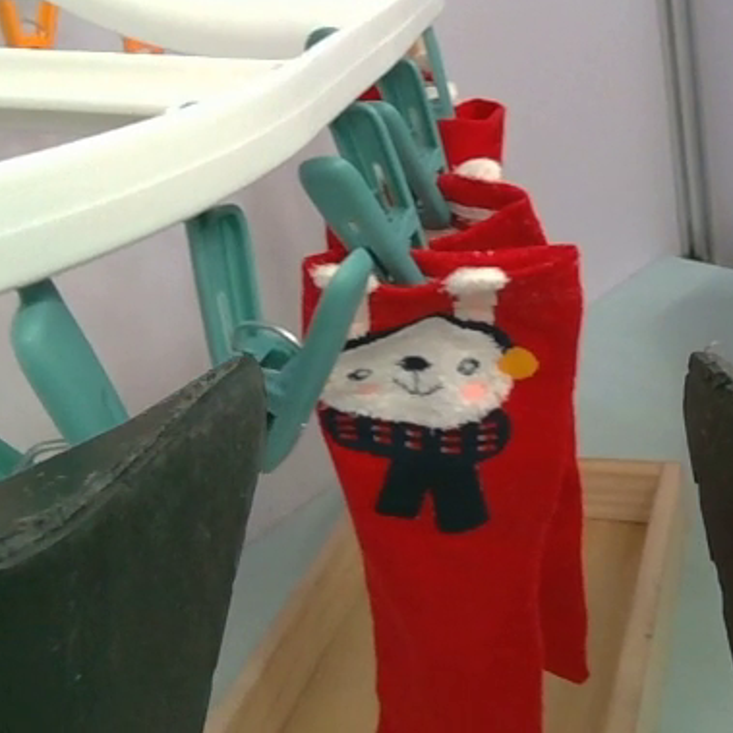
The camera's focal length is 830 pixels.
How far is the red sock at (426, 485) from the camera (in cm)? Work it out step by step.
True size ≈ 6.9 cm
Endpoints: (341, 478), (557, 496)
Size in pixels = √((557 − 341)² + (496 − 478)²) = 217 px
Distance from the camera = focal length × true size / size in pixels = 830 × 6.9 / 217 = 26.4 cm
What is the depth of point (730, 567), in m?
0.121
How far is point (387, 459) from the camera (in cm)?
25.6
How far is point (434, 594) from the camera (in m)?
0.276
